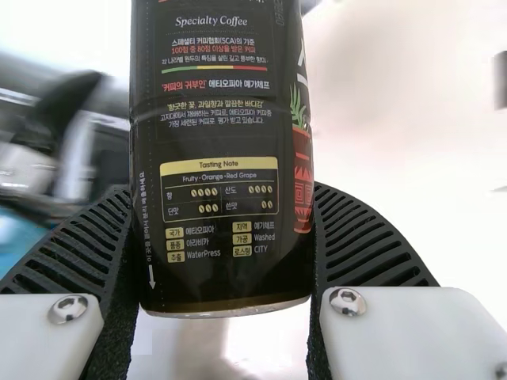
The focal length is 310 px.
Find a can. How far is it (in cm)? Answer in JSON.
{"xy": [223, 162], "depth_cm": 8.5}
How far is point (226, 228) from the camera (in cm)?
8.4
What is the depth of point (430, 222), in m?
0.300
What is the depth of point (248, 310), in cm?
8.5
